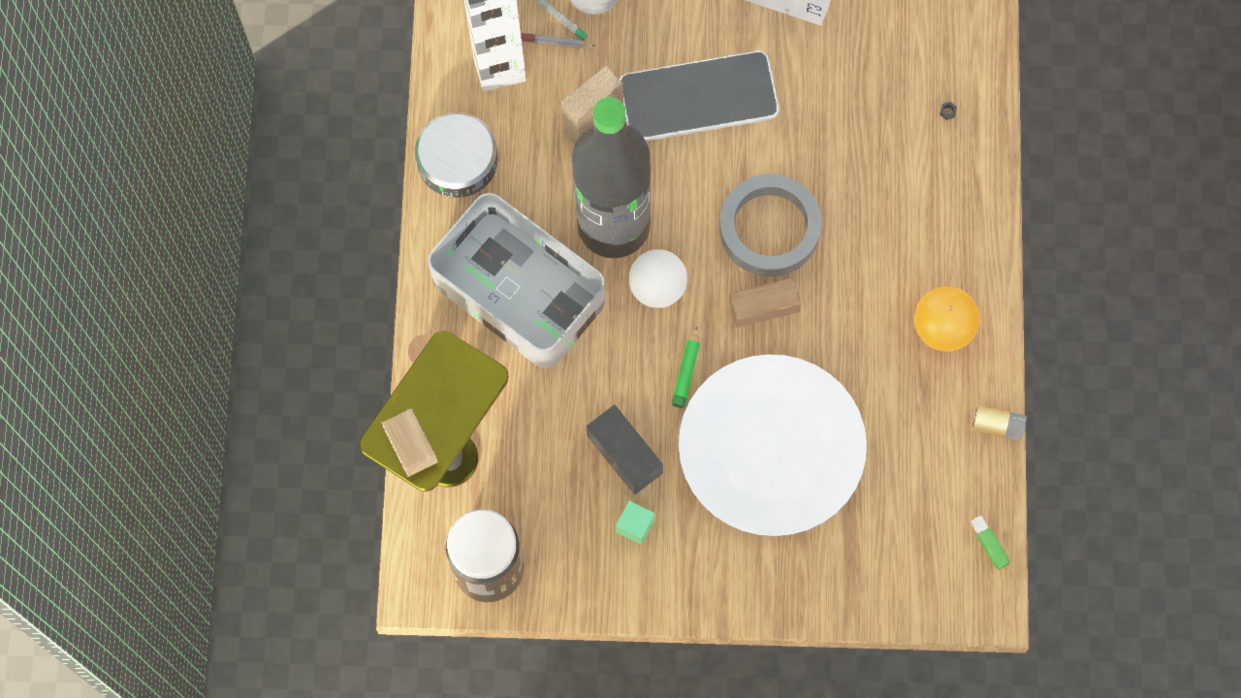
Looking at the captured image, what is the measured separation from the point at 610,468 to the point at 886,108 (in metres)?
0.49

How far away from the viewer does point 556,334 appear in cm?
257.7

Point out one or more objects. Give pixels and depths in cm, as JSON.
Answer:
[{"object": "block", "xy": [764, 302], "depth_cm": 255.8}, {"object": "jar", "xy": [485, 555], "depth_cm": 239.1}]

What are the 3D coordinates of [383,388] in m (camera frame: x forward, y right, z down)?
(3.532, -0.333, 0.055)

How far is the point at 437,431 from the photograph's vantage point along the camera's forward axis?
2359 mm

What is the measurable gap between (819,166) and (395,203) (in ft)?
3.67

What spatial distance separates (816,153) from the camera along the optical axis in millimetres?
2636

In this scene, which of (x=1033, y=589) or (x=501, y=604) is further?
(x=1033, y=589)

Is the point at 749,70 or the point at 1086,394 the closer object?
the point at 749,70

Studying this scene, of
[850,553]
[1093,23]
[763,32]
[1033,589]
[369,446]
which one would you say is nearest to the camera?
[369,446]

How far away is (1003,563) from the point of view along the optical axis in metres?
2.49

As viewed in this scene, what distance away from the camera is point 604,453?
2.52m

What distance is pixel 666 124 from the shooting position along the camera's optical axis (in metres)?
2.64

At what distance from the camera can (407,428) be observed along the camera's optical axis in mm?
2330

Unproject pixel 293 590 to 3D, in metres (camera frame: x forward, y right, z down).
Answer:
(3.448, -0.449, 0.332)

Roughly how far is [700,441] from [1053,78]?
1346 millimetres

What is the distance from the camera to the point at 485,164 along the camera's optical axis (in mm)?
2599

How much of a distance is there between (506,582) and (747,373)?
33.1 cm
